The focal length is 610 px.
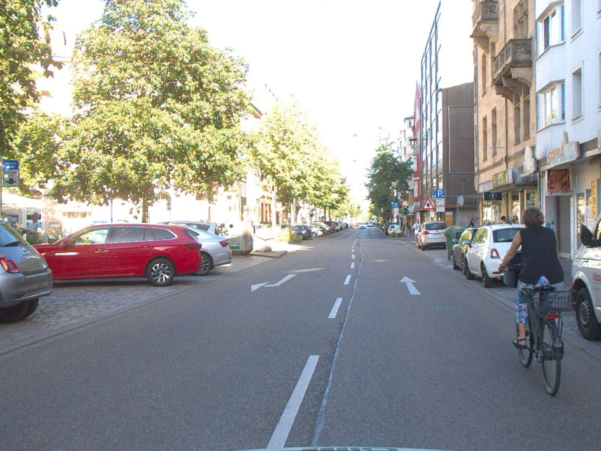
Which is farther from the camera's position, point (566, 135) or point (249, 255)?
point (249, 255)

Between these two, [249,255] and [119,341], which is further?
[249,255]

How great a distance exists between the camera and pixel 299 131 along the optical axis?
50603 millimetres

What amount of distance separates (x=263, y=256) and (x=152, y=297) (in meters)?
16.3

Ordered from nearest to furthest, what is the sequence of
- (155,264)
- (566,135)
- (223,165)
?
(155,264)
(566,135)
(223,165)

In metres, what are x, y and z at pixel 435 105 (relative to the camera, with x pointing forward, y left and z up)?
(65.85, -14.81, 12.46)

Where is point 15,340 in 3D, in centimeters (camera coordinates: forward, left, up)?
(795, 367, -142)

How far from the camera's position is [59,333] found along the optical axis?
8586mm

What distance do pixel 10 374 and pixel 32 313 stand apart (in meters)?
3.51

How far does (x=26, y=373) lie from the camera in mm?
6305

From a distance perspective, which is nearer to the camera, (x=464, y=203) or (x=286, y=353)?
(x=286, y=353)

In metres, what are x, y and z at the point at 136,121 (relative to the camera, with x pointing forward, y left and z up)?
(22.68, 6.10, 3.67)

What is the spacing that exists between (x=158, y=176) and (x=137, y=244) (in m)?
8.81

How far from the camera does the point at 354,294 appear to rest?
44.5 feet

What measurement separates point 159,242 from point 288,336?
7.45 metres

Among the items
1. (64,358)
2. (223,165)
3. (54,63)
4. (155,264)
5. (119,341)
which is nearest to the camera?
(64,358)

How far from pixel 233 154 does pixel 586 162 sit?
44.4 ft

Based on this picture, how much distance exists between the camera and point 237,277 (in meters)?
18.0

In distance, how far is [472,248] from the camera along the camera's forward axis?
16.8 metres

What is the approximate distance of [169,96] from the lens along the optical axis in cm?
2418

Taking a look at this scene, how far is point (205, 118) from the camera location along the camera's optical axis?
984 inches

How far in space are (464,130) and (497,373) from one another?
56.3m

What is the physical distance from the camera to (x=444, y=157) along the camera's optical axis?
59.9 metres
